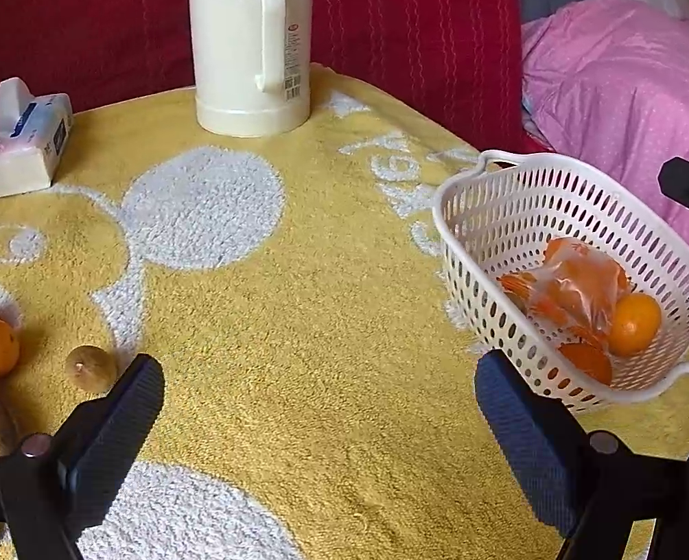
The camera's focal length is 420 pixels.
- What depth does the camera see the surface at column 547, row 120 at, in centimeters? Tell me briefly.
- Its depth is about 112.9 centimeters.
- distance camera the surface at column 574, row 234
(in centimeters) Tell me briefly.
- The camera is 28.3 centimeters from the surface at column 574, row 234.
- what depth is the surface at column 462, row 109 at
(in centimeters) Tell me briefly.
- Roughly 103.8 centimeters from the viewpoint.
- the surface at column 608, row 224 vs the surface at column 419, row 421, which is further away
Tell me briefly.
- The farther one is the surface at column 608, row 224.
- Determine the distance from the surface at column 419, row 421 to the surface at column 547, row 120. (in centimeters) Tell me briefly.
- That's roughly 122.7 centimeters.
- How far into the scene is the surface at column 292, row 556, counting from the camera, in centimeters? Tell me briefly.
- Roughly 15.5 centimeters.
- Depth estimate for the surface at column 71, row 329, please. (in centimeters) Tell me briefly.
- The surface at column 71, row 329 sits about 22.2 centimeters away.
